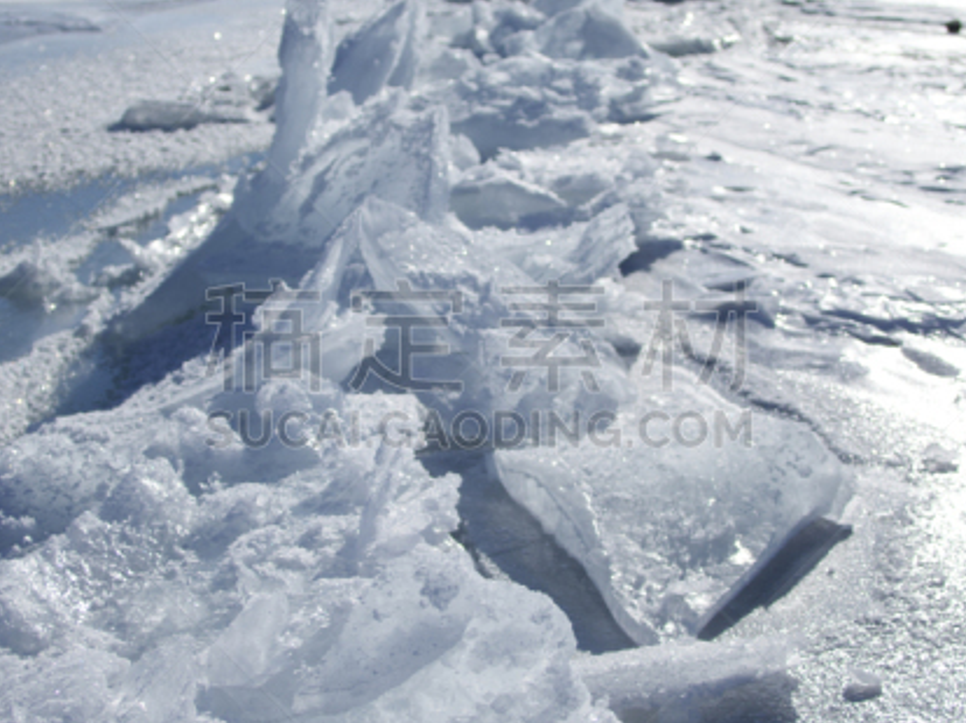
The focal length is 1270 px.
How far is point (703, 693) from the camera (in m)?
1.72
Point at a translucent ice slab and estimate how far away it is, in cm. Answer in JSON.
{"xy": [677, 504], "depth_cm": 205.8}
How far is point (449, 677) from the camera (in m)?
1.55
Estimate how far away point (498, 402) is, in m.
2.43
